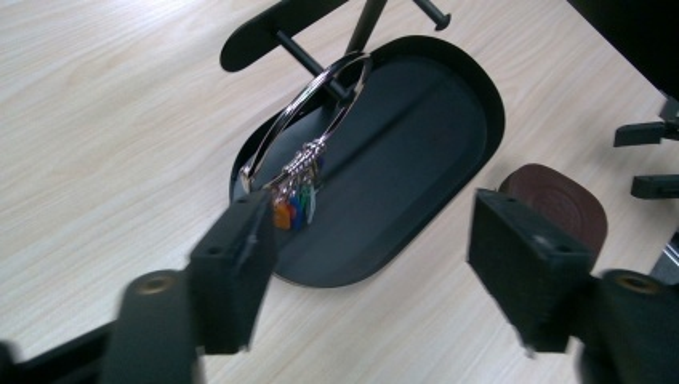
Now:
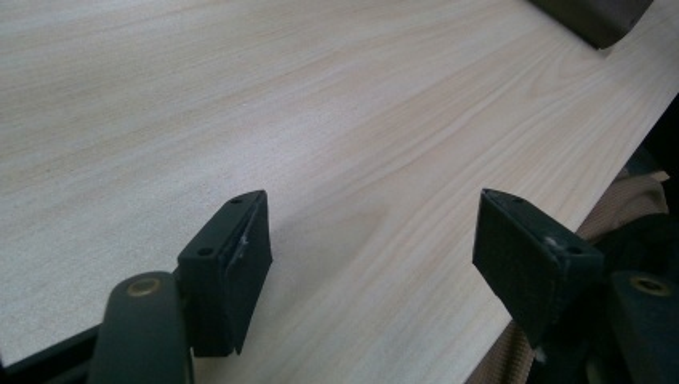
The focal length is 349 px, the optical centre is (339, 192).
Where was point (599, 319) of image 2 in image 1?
on the gripper
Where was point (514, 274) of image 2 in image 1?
on the gripper
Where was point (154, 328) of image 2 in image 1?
on the gripper
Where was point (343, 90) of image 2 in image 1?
out of view
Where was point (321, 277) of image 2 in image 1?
out of view
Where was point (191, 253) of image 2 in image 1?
on the gripper
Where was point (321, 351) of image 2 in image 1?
out of view
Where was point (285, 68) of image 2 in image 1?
out of view
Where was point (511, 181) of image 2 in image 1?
out of view
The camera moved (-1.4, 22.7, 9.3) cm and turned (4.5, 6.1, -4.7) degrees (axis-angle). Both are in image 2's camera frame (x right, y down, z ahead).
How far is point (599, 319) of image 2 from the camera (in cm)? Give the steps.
Match in image 1: it moves with the camera, so can't triangulate
Depth ≈ 6.5 cm
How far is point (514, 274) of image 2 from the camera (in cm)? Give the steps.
Match in image 1: it moves with the camera, so can't triangulate
Depth ≈ 8.1 cm
